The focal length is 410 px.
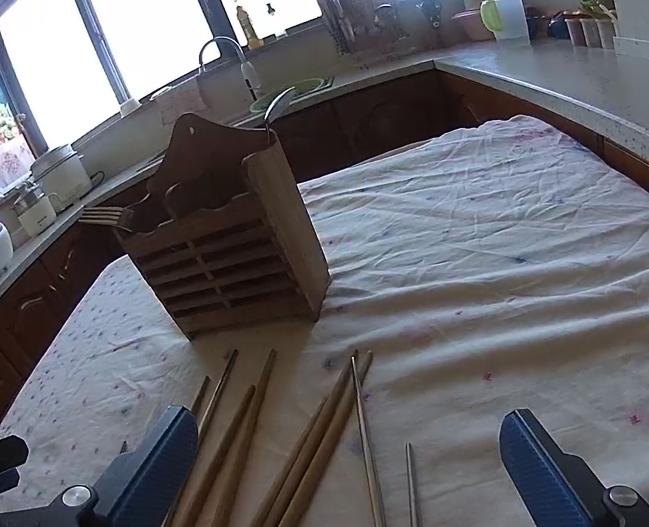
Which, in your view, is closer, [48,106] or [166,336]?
[166,336]

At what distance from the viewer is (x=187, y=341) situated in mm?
379

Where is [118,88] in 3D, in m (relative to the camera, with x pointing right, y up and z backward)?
(-1.155, 0.997, -1.950)

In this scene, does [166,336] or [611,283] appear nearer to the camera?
[611,283]

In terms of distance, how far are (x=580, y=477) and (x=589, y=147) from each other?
1.680 ft

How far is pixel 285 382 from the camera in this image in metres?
0.285

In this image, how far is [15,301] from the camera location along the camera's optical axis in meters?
1.058

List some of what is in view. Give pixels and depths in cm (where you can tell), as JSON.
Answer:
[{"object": "wooden utensil holder", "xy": [231, 247], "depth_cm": 31.3}, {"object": "spoon", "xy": [279, 105]}, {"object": "kitchen counter", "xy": [638, 107], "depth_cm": 35.2}, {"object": "fork", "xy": [107, 218], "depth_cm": 32.6}]

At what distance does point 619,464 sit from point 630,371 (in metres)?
0.062

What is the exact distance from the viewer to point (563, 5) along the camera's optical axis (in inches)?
42.14

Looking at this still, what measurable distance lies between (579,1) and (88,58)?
2364 mm

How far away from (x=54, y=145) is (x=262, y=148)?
2.520m

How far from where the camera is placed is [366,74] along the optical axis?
4.478ft

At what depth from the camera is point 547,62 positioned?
699mm

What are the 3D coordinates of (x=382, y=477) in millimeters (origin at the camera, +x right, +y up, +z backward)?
(30, -112, -193)

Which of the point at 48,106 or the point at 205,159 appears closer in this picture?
the point at 205,159

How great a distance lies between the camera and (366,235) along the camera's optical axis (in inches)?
16.65

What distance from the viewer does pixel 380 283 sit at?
0.343 m
